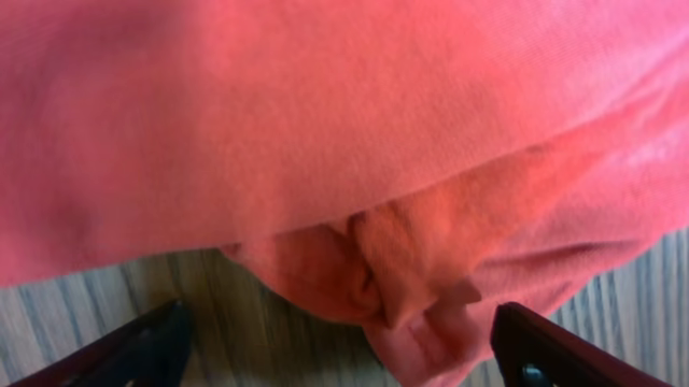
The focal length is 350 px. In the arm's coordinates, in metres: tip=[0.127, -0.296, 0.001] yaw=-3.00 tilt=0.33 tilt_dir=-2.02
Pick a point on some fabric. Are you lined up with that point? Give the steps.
Fabric: at (420, 151)
Spot straight below the gripper: (337, 310)
Error right in the image ~ 0.021 m
Error up in the image ~ 0.047 m
Image right, in the arm's axes = (cos(yaw), sin(yaw)) = (cos(-3.00), sin(-3.00)) = (-0.990, -0.141)
Image up, in the arm's axes = (-sin(yaw), cos(yaw)) = (0.141, -0.990)
Move = error right * image right + error up * image up = 0.021 * (-0.990, -0.141) + 0.047 * (0.141, -0.990) = (-0.014, -0.049) m
New position = tip + move = (0.127, -0.296) + (-0.014, -0.049) = (0.113, -0.345) m
Distance to move = sqrt((-0.014)**2 + (-0.049)**2) = 0.051 m
Lined up (within 0.02 m)? 0.051 >= 0.02, so no
